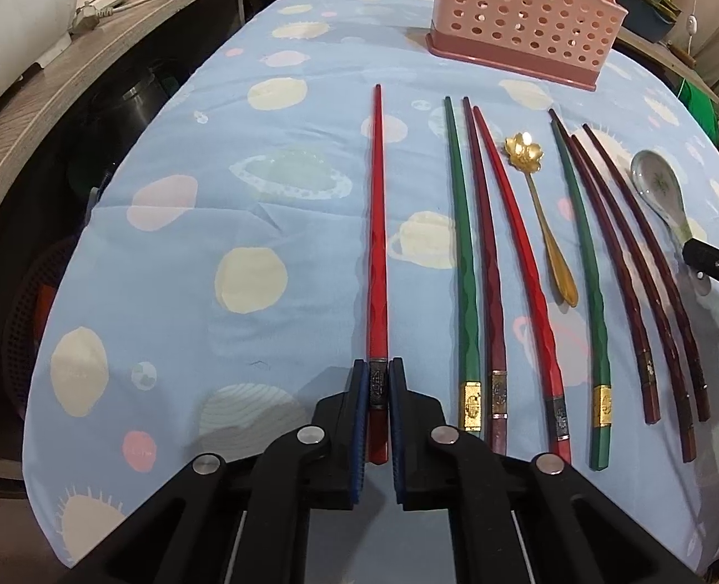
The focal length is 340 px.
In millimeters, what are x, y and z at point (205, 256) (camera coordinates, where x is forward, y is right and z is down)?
(156, -76, -17)

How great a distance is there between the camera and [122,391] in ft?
0.41

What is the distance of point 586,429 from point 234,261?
0.18 metres

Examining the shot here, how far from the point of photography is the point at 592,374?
0.429 feet

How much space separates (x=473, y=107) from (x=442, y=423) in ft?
0.72

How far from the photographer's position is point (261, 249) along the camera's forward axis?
0.16m

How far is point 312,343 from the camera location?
0.14 metres

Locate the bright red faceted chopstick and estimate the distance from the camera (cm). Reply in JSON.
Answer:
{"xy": [377, 231], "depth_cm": 16.1}

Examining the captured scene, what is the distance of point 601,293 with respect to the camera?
0.478 ft

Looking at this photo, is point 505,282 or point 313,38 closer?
point 505,282

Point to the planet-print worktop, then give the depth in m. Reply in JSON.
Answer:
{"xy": [155, 264], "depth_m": 0.154}

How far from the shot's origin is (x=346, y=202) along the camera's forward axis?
0.17 meters

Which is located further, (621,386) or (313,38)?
(313,38)

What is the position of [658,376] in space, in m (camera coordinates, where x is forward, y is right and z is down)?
(0.127, 0.160, 0.048)

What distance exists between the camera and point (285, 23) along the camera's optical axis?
293 mm

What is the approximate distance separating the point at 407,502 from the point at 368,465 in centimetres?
5.5

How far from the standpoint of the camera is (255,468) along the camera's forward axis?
0.07 m

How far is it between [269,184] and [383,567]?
0.623ft

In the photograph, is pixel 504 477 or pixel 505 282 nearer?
pixel 504 477
